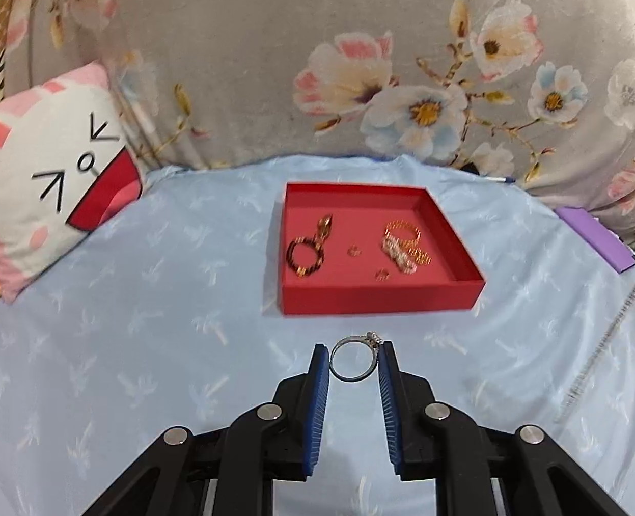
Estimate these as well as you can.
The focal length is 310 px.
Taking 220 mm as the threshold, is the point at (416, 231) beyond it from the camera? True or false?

true

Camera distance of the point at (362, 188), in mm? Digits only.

513

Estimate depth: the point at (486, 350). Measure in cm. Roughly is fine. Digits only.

32

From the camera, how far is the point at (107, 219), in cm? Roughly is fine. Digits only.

47

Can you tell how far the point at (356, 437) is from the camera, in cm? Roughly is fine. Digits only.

24

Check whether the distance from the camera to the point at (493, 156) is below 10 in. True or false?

false

